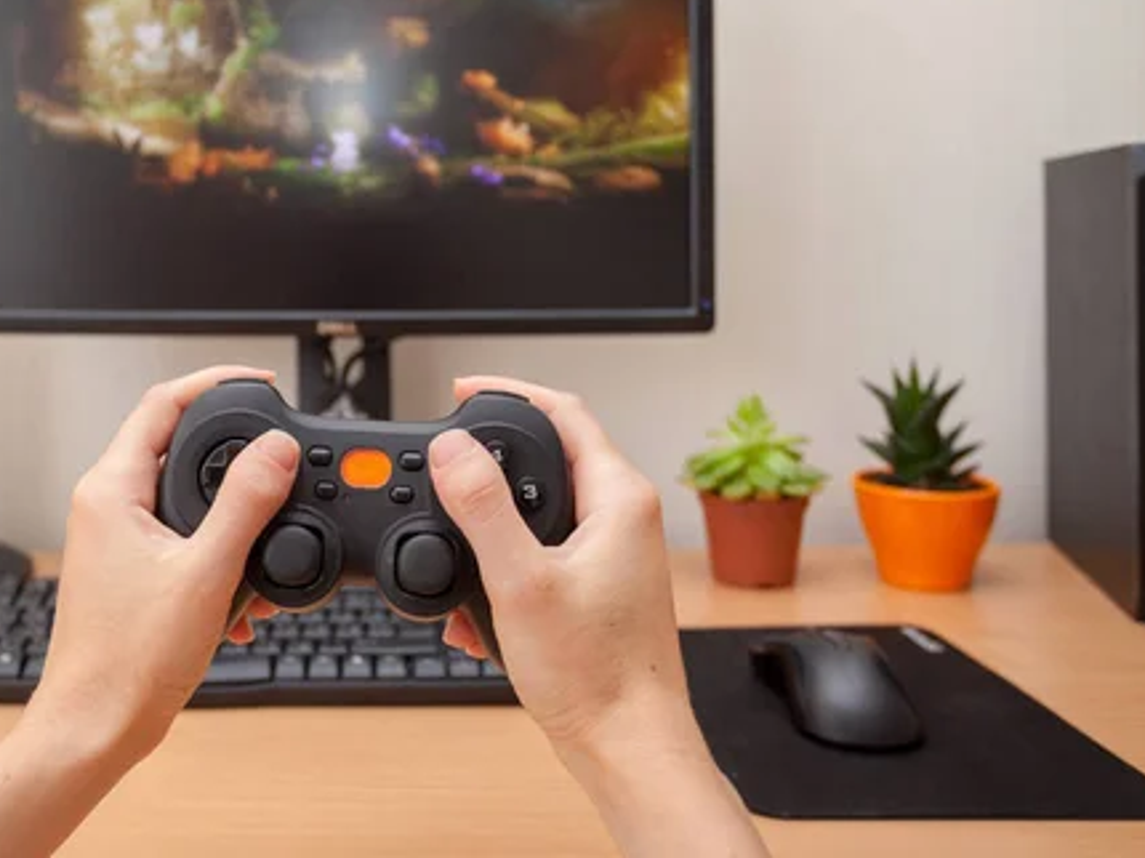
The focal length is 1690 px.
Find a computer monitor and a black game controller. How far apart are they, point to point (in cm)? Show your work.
Computer monitor: pixel (339, 89), depth ≈ 113.1 cm
Black game controller: pixel (363, 499), depth ≈ 74.9 cm
Gap across the image ≈ 23.5 cm
Depth gap = 113.1 − 74.9 = 38.2 cm
Straight-line distance = √(gap across the image² + depth gap²) = √(23.5² + 38.2²) = 44.8 cm
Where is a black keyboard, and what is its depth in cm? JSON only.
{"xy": [254, 670], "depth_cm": 92.7}
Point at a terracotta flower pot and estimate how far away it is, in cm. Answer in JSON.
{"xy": [925, 531], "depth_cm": 111.4}
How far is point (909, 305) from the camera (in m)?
1.288
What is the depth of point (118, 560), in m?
0.703
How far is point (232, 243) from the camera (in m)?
1.138
